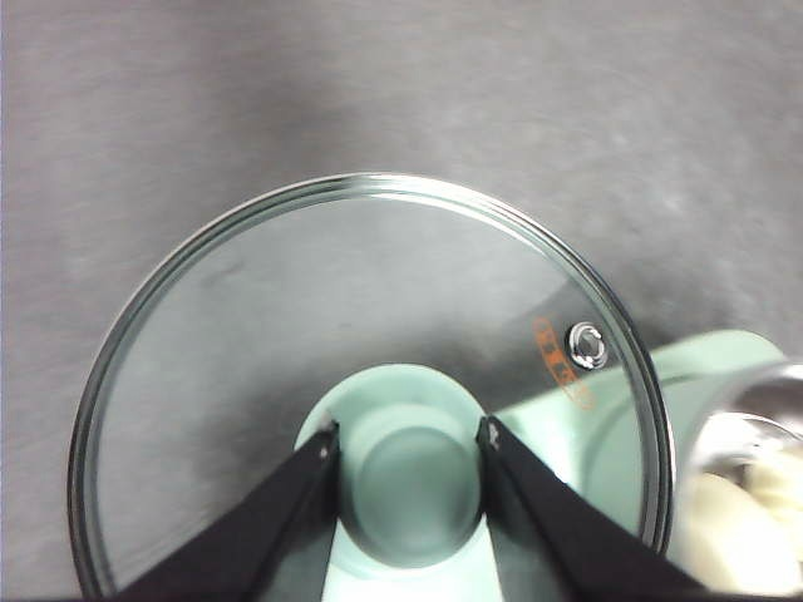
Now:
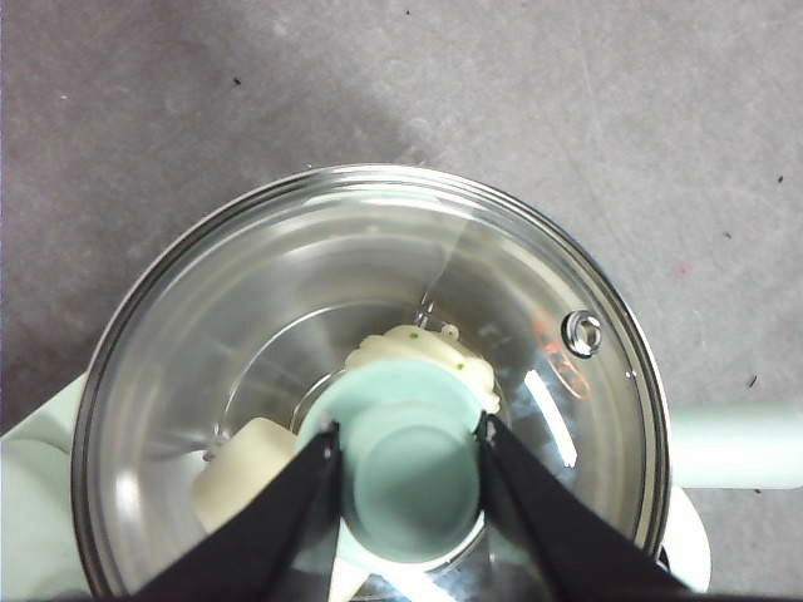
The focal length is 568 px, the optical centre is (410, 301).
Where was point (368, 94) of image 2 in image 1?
[717, 266]
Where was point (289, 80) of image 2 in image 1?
[667, 239]
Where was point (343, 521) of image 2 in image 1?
moved
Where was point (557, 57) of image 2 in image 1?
out of view
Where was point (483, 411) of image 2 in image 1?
moved
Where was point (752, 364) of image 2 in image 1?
out of view
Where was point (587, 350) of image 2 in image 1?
moved
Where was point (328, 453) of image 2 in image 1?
on the gripper
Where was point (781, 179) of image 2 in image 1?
out of view
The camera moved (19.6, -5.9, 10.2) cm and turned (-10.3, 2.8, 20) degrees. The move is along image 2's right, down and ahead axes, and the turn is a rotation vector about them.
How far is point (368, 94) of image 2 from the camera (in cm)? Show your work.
In image 1: (717, 266)
Lens distortion: small
With the camera's turn undone = (717, 266) rotated by (10.3, -2.8, -20) degrees = (646, 64)
Parallax in x = 646 − 368 = 278 px
Pixels from centre = 646 − 410 = 236 px
Depth = (focal length × move right − pixels from centre × move ahead) ÷ parallax = (568 × 19.6 − 236 × 10.2) ÷ 278 = (11132.8 − 2407.2) ÷ 278 = 8725.6 ÷ 278 = 31.4 cm
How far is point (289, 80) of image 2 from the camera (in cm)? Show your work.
In image 1: (667, 239)
Lens distortion: small
With the camera's turn undone = (667, 239) rotated by (10.3, -2.8, -20) degrees = (591, 53)
Parallax in x = 591 − 289 = 302 px
Pixels from centre = 591 − 410 = 181 px
Depth = (focal length × move right − pixels from centre × move ahead) ÷ parallax = (568 × 19.6 − 181 × 10.2) ÷ 302 = (11132.8 − 1846.2) ÷ 302 = 9286.6 ÷ 302 = 30.8 cm
